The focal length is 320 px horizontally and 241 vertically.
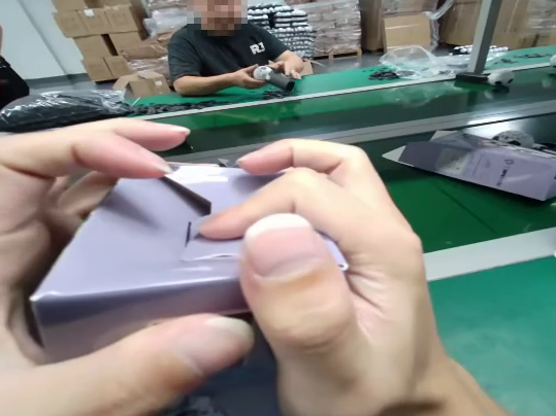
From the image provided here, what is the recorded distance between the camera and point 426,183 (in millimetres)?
498

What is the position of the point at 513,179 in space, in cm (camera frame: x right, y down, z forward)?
(32.3, -5.1, 42.0)

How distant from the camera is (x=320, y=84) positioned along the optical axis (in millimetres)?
1125

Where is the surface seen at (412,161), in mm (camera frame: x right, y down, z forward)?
(236, -107, 539)

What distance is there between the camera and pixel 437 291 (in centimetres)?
33.8

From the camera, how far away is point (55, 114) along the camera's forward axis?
0.970 metres

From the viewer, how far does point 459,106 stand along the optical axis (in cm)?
110.9

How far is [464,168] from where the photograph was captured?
47.2 cm

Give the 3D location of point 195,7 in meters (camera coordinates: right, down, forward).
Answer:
(-0.284, -0.896, 0.961)

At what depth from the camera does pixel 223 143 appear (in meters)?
1.506

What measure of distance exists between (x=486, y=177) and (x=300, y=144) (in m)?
0.441

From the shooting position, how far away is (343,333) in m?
0.068

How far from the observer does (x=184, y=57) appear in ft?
3.604
